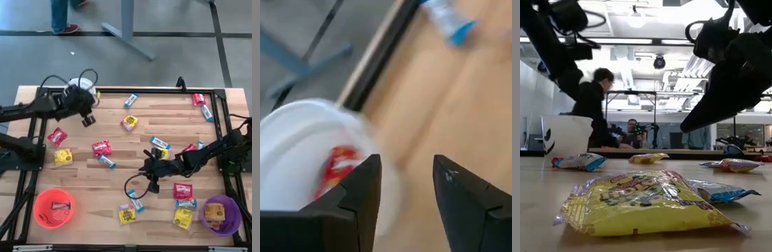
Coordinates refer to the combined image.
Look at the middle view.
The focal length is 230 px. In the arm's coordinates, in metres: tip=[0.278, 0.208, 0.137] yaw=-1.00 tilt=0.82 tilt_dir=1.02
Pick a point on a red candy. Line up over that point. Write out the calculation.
Red candy: pixel (338, 167)
Going straight down, the gripper lands at: (459, 192)
Offset right in the image ≈ -0.126 m
Offset up in the image ≈ 0.030 m
Image right, in the arm's axes = (cos(yaw), sin(yaw)) = (cos(-1.00), sin(-1.00)) = (0.540, -0.841)
Image up, in the arm's axes = (-sin(yaw), cos(yaw)) = (0.841, 0.540)
Move = offset right × image right + offset up × image up = -0.126 × (0.540, -0.841) + 0.030 × (0.841, 0.540) = (-0.043, 0.122) m
Target = tip + move = (0.278, 0.208) + (-0.043, 0.122) = (0.235, 0.330) m
Length of the move = √((-0.043)² + 0.122²) = 0.129 m
Lined up to begin with (within 0.02 m)? 0.129 ≥ 0.02, so no
